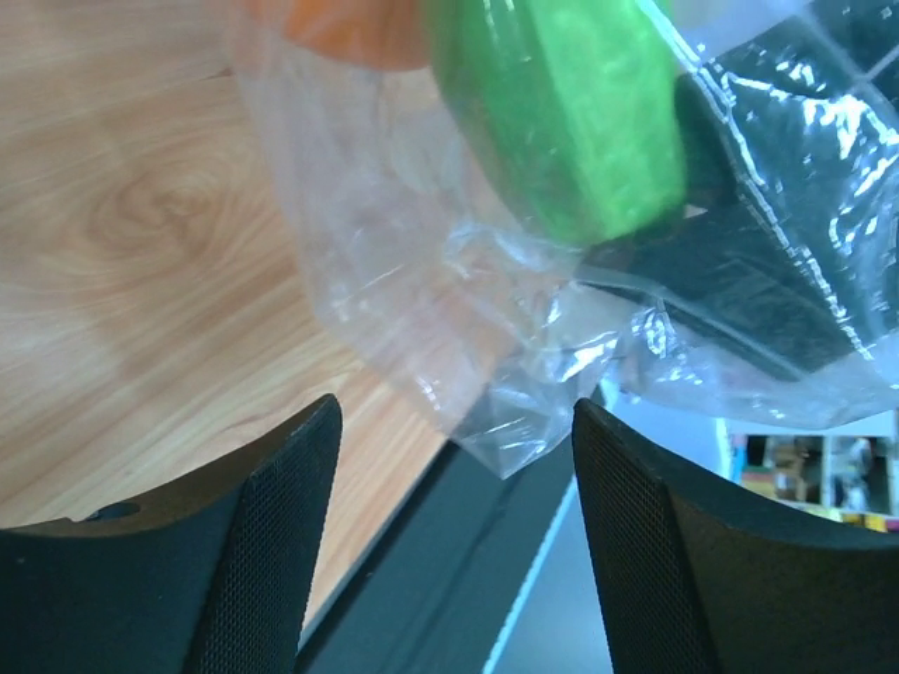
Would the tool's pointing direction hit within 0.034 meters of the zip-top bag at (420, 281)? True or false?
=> false
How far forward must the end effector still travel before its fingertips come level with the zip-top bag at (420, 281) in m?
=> The zip-top bag at (420, 281) lies ahead of the gripper tips, along the gripper axis, by 0.12 meters.
